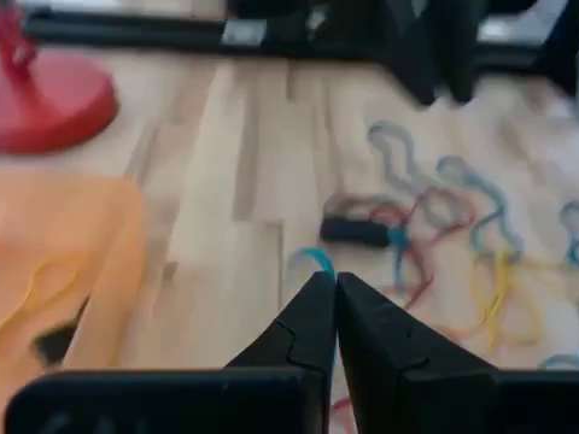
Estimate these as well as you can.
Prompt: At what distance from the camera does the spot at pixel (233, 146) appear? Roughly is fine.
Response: The depth is 389 mm.

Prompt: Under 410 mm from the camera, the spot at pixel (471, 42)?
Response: yes

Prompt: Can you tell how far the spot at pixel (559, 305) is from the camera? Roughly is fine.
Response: Estimated at 287 mm.

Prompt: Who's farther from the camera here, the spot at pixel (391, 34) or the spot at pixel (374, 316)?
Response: Probably the spot at pixel (391, 34).

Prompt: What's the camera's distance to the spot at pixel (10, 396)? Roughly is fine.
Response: 224 mm.

